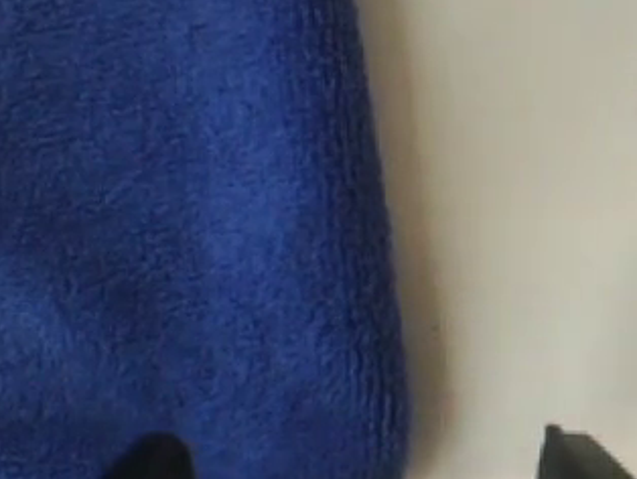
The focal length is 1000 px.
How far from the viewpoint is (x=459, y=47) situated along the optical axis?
132 mm

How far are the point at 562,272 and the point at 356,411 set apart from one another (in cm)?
3.3

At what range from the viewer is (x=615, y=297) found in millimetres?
131

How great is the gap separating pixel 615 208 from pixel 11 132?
0.277ft

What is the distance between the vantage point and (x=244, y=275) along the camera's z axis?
13.7 cm

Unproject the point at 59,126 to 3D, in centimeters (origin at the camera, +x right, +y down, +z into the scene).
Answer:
(-3.6, -1.6, 14.3)

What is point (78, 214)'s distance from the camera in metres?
0.143

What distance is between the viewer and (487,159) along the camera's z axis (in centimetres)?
13.3

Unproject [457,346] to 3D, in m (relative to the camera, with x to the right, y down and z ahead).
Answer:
(0.019, 0.015, 0.136)

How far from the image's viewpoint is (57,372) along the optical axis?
0.472ft

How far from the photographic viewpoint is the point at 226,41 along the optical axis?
13.5cm

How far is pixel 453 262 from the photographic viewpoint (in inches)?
5.32

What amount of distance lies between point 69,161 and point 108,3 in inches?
0.90

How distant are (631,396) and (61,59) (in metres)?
0.091

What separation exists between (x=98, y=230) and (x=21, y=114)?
20mm

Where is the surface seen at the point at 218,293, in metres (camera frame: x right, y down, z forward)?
(-0.014, 0.007, 0.139)

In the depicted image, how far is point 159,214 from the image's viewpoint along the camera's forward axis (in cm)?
14.1
